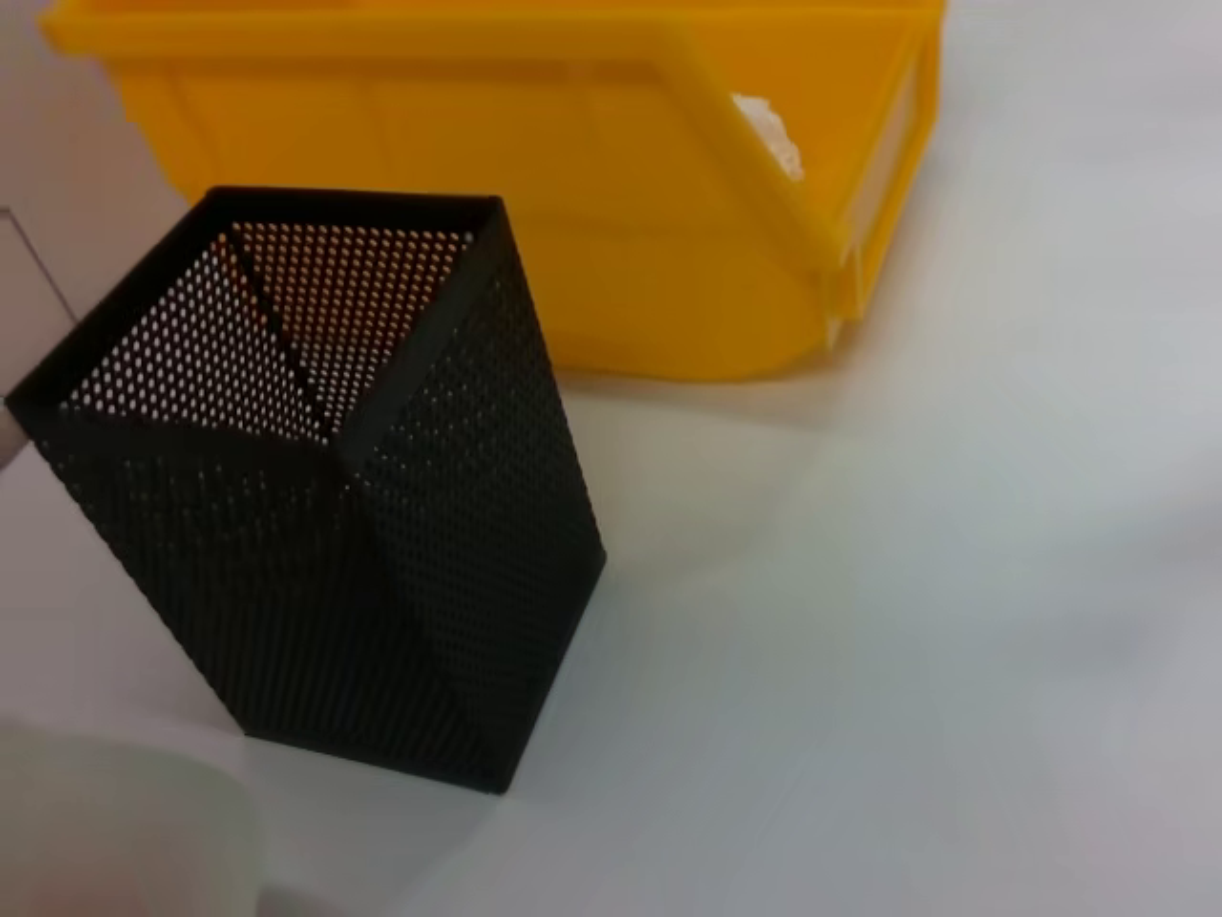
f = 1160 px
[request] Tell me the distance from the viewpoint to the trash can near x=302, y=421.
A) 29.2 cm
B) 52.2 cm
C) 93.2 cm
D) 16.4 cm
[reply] A) 29.2 cm
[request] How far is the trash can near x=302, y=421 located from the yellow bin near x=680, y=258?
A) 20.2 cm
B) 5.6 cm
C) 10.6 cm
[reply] C) 10.6 cm
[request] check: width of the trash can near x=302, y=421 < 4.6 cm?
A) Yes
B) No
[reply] B) No
